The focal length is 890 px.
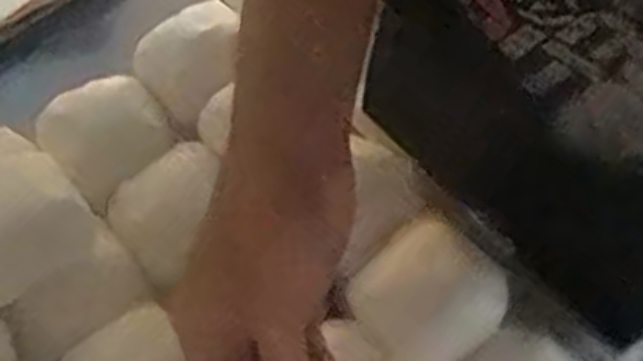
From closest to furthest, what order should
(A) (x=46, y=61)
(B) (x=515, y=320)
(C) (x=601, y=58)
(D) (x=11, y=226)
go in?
(C) (x=601, y=58), (D) (x=11, y=226), (B) (x=515, y=320), (A) (x=46, y=61)

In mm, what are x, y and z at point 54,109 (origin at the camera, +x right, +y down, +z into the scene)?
(-171, -46, 576)

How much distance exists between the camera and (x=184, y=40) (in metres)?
0.590

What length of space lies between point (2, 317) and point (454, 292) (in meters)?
0.251

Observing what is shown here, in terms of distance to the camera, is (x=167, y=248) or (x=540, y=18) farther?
(x=167, y=248)

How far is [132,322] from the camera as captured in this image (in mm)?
521

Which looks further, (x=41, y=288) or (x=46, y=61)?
(x=46, y=61)

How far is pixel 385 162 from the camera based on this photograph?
531 millimetres

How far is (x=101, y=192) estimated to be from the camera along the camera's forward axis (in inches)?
22.00

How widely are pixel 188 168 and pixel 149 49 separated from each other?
0.089 metres

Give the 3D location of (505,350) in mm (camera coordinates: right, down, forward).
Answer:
(113, 105, 544)

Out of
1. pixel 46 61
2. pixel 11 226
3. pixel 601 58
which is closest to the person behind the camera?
pixel 601 58

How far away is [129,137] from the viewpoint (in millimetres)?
567

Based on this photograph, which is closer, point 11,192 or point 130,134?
point 11,192

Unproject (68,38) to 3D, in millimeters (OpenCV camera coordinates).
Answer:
(-224, -125, 797)

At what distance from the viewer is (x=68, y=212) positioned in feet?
1.673

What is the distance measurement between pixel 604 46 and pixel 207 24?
29.9cm

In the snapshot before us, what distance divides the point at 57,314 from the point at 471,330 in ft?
0.775

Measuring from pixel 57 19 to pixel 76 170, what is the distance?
0.909ft

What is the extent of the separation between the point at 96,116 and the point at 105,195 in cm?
5.0

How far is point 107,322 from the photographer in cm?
52.1

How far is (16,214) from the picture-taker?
49.8 centimetres

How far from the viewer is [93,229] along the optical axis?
51.6 cm
